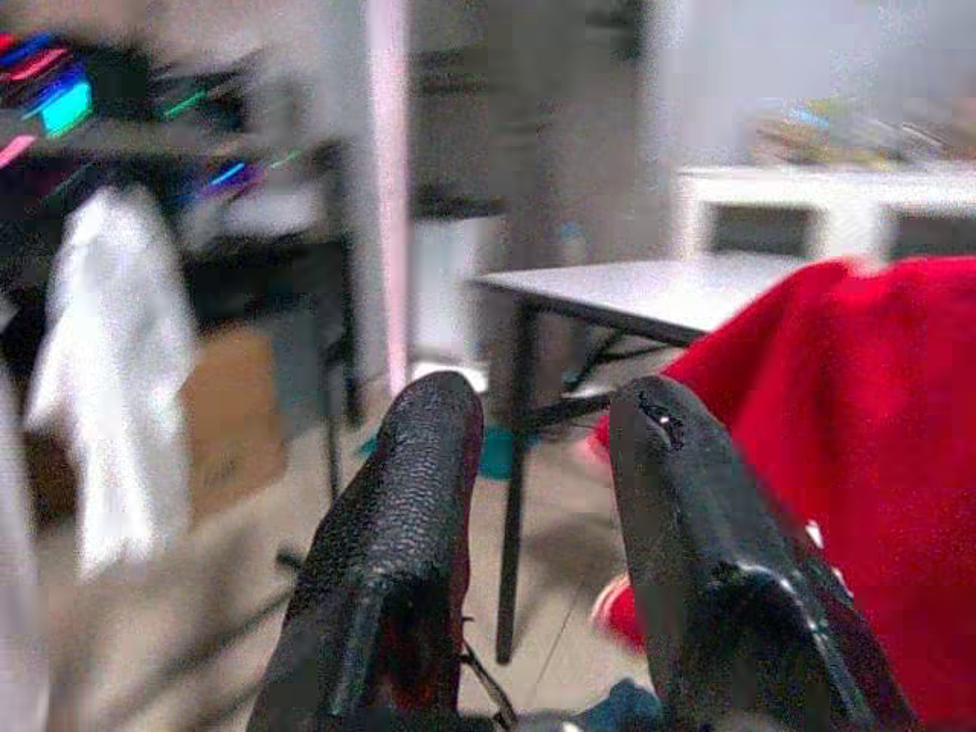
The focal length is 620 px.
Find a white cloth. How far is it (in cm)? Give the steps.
Location: (116, 354)
Opposite edges: (104, 568), (118, 190)
Apparent span = sqrt((118 - 104)^2 + (568 - 190)^2) = 378 px
Real span: about 48.6 cm
Depth = focal length * real span / apparent span = 620 * 48.6 / 378 = 79.7 cm
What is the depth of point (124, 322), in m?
0.78
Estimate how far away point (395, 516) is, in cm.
6.2
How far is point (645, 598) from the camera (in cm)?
7.2
